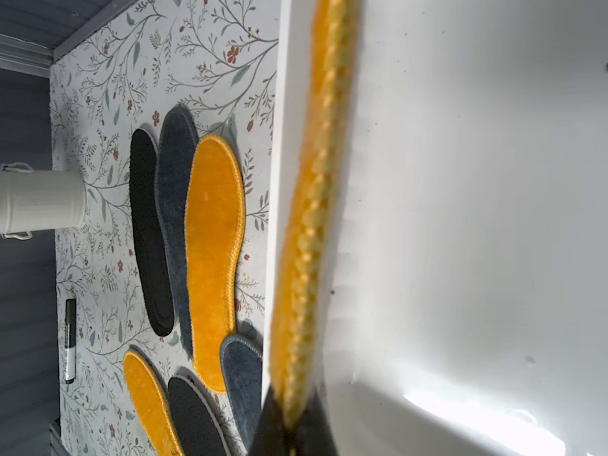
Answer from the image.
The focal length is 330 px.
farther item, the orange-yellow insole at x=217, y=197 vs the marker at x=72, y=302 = The marker.
